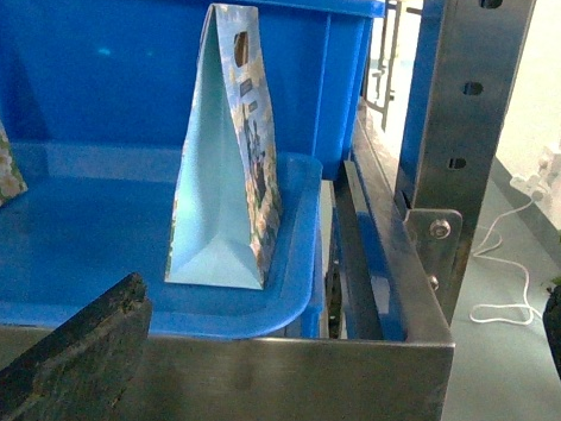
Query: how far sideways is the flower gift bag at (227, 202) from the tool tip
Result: For the fingers to line up with the flower gift bag at (227, 202), the hand should shift 2.1 in left.
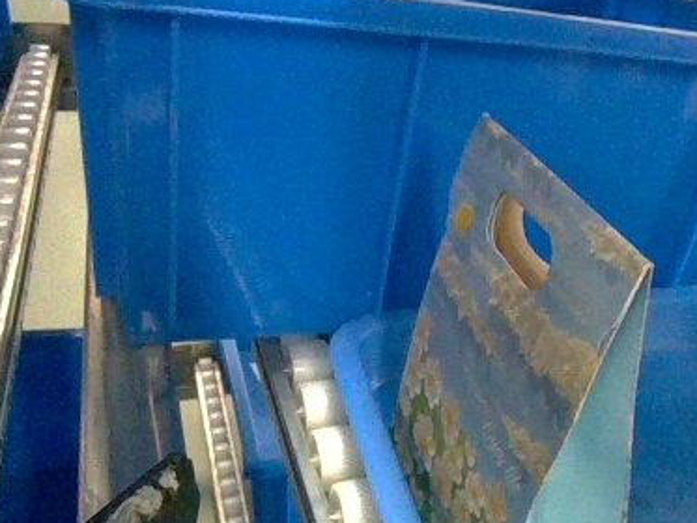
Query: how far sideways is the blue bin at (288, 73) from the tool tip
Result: For the fingers to line up with the blue bin at (288, 73), the hand should shift 2.8 in left.
